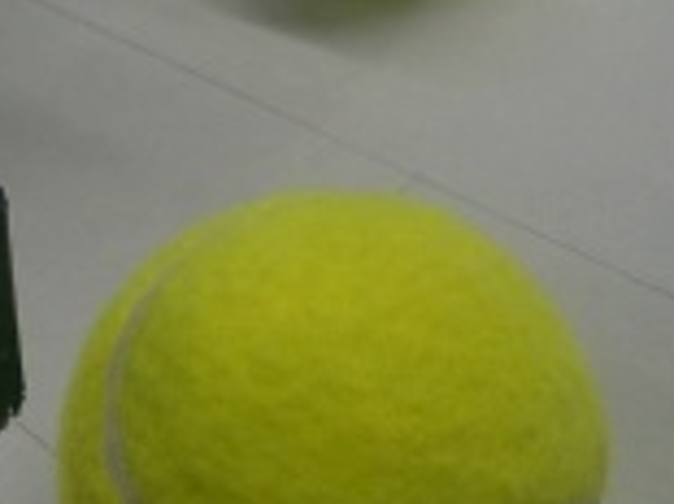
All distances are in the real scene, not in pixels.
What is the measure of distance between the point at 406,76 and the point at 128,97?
0.228 ft

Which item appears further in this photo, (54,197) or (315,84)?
(315,84)

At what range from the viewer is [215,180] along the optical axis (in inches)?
8.27

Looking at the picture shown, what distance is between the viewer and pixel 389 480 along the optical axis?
0.327 ft

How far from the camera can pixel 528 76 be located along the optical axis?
229 mm

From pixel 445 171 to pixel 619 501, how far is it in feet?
0.267

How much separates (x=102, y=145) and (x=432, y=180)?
0.078 meters

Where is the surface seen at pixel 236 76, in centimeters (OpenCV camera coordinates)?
(-2.5, -4.5, 23.5)

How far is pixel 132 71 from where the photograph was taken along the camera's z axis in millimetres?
240

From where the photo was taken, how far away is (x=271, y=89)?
0.758 feet

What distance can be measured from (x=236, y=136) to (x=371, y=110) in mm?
33

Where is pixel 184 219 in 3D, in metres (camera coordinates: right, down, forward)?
(-0.033, -0.007, 0.202)

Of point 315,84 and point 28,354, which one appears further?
point 315,84

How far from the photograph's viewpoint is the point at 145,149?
0.218 m

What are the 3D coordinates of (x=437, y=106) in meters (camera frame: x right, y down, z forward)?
(0.023, -0.035, 0.223)

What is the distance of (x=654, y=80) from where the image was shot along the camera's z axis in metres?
0.226

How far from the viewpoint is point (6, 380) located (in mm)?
96

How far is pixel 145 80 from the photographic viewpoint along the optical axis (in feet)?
0.776

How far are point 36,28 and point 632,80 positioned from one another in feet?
0.519

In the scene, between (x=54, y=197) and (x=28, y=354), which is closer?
(x=28, y=354)

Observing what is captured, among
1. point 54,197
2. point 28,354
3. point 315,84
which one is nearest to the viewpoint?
point 28,354

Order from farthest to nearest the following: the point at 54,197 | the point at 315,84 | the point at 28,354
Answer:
the point at 315,84
the point at 54,197
the point at 28,354

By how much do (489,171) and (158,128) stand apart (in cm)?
7.9
